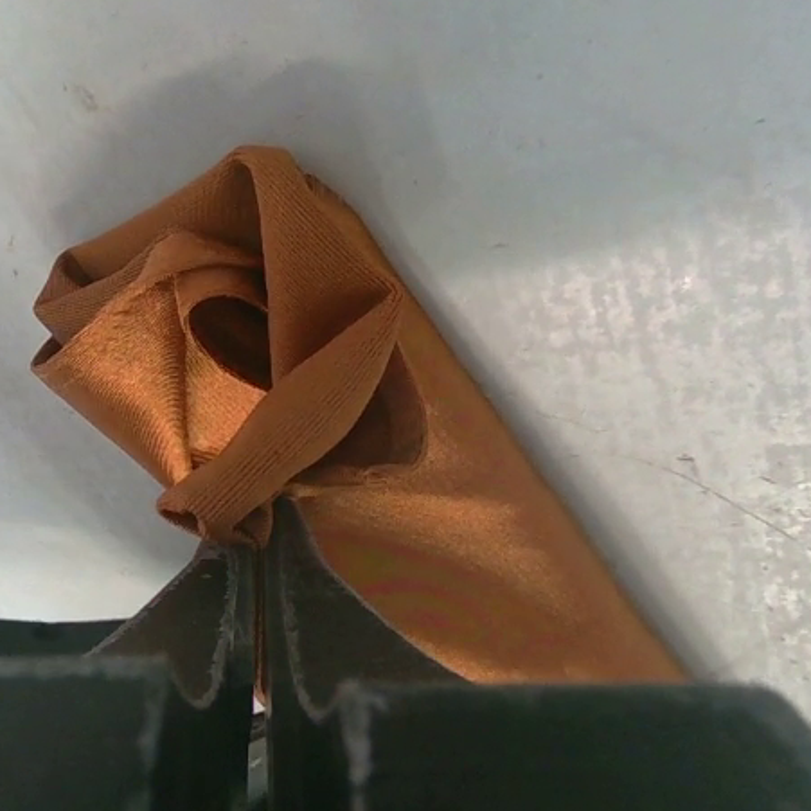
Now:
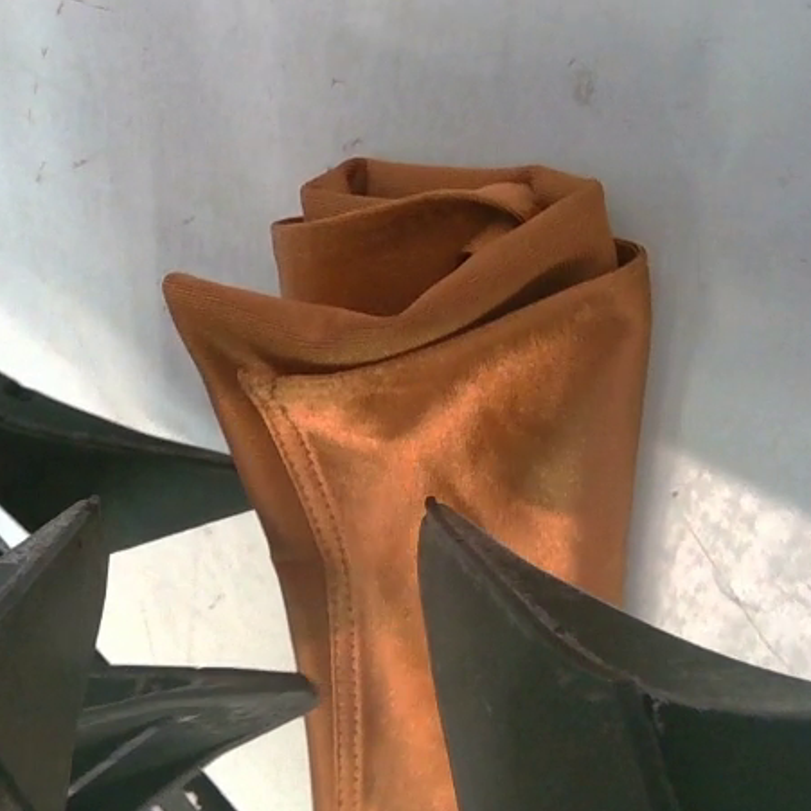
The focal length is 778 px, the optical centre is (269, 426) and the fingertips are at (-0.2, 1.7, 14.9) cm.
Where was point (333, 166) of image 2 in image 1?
[48, 273]
